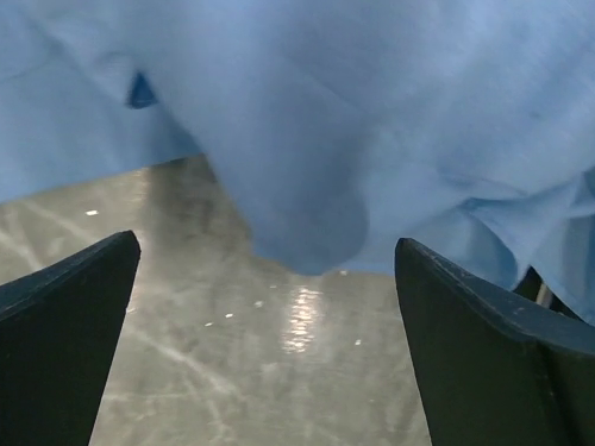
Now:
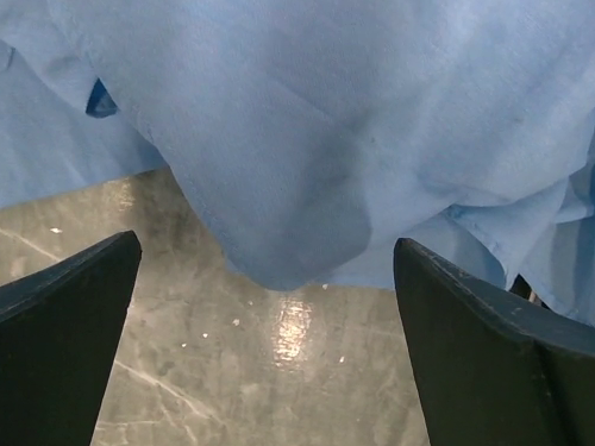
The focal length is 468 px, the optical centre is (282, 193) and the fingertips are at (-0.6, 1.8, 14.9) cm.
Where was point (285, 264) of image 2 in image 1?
[308, 250]
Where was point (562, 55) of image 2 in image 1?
[582, 54]
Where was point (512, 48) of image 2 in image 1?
[533, 46]
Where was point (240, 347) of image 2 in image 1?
[262, 328]
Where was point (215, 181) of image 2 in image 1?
[248, 169]
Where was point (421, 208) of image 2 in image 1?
[441, 200]
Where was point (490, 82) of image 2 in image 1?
[511, 78]
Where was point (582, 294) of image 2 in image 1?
[592, 287]
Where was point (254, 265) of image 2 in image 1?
[280, 250]
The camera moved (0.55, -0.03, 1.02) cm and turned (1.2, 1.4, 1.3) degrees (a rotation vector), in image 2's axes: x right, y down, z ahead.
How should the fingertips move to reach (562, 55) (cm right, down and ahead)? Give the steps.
Match in image 1: (582, 54)
Lens distortion: small
With the camera's turn undone = (582, 54) rotated by (-1.2, -1.4, -1.3) degrees = (561, 60)
Shift in y = 60 − 55 = 5 px, too small to triangulate
Estimated depth ≈ 15.3 cm
Right of the camera ≈ 9.3 cm
Down from the camera ≈ -4.6 cm
From the fingertips = (right, down, depth) − fingertips = (9.3, -4.6, 15.3) − (-0.6, 1.8, 14.9) = (9.9, -6.4, 0.4) cm
Would closing now pinch that exact spot? no
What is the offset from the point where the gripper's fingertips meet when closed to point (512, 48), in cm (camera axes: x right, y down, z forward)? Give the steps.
Match in image 1: (533, 46)
Lens distortion: small
With the camera's turn undone = (533, 46) rotated by (-1.2, -1.4, -1.3) degrees = (514, 53)
Shift in y = 53 − 48 = 5 px, too small to triangulate
Estimated depth ≈ 15.5 cm
Right of the camera = (x − centre x) × depth ÷ focal length = (512 − 282) × 15.5 ÷ 468 = 7.6 cm
Down from the camera = (y − centre y) × depth ÷ focal length = (48 − 193) × 15.5 ÷ 468 = -4.8 cm
From the fingertips = (right, down, depth) − fingertips = (7.6, -4.8, 15.5) − (-0.6, 1.8, 14.9) = (8.2, -6.6, 0.6) cm
Would closing now pinch that exact spot? no
